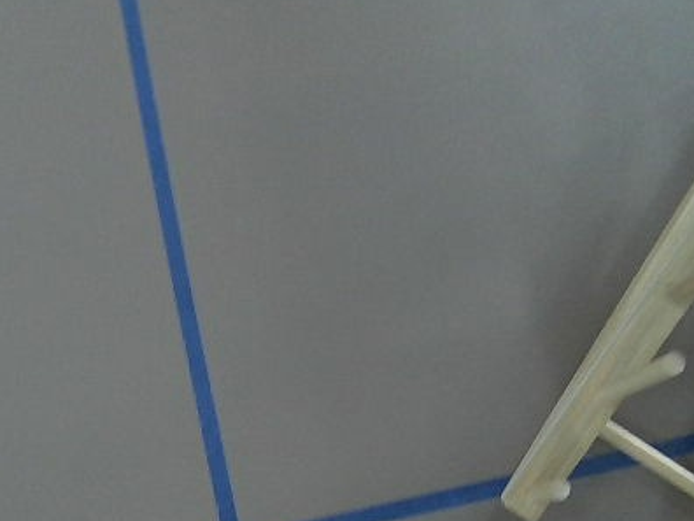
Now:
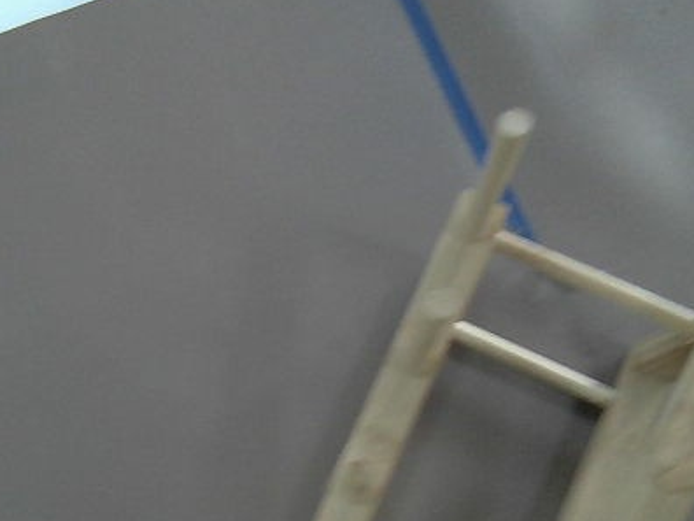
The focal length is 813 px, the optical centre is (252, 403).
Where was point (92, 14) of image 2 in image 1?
out of view
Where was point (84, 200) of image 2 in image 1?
out of view
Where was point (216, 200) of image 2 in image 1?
out of view
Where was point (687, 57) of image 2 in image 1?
out of view
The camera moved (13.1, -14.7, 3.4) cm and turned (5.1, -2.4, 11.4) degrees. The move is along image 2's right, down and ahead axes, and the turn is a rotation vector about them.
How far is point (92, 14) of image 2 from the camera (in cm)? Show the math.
In image 1: out of view, so can't triangulate
Depth ≈ 44.5 cm
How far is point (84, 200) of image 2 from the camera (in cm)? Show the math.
In image 1: out of view, so can't triangulate
Depth ≈ 43.1 cm
